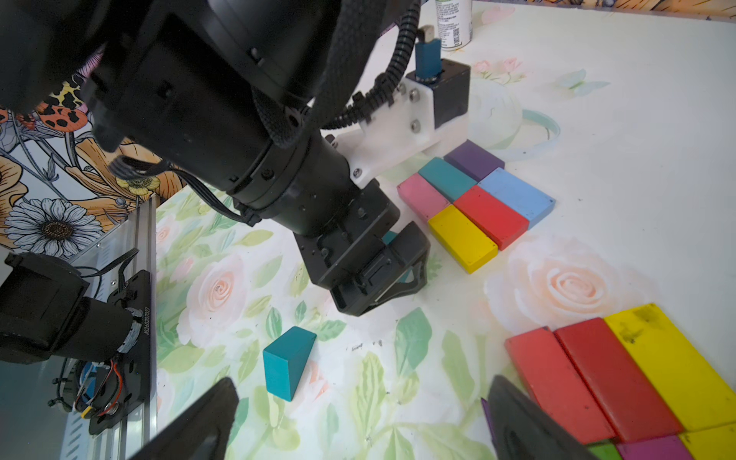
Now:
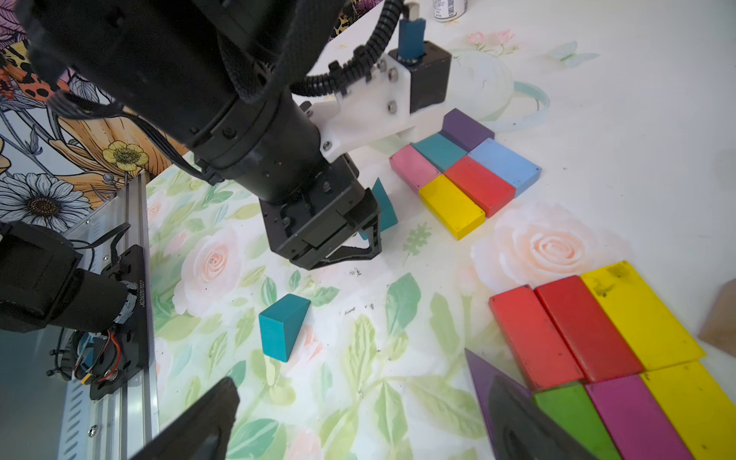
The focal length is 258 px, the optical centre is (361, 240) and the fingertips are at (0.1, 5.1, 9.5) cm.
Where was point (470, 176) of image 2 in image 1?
[481, 207]
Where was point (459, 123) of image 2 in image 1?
[467, 152]
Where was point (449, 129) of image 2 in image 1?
[457, 158]
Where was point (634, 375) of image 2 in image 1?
[672, 436]
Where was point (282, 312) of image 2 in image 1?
[288, 348]
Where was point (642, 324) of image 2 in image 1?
[677, 376]
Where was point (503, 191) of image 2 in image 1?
[516, 223]
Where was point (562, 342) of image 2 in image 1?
[588, 393]
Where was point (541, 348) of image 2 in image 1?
[565, 399]
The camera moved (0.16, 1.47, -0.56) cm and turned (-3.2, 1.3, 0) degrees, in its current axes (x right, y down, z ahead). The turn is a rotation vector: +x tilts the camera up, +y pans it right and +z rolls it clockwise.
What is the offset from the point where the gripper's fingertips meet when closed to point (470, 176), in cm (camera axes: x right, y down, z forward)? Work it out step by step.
In image 1: (481, 207)
Lens distortion: small, but non-square pixels can throw off triangulation
Depth: about 24.2 cm
Right of the camera: about 10.3 cm
Down from the camera: about -5.6 cm
Offset = (right, down, depth) - fingertips = (10.3, -5.6, 24.2) - (0.1, 5.1, 9.5) = (10.2, -10.7, 14.7) cm
Would closing now pinch that exact spot? no
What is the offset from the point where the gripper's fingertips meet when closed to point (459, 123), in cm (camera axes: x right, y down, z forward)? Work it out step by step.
In image 1: (467, 152)
Lens distortion: small, but non-square pixels can throw off triangulation
Depth: about 27.5 cm
Right of the camera: about 10.5 cm
Down from the camera: about -11.7 cm
Offset = (right, down, depth) - fingertips = (10.5, -11.7, 27.5) - (0.1, 5.1, 9.5) = (10.4, -16.8, 18.0) cm
Would closing now pinch that exact spot? no
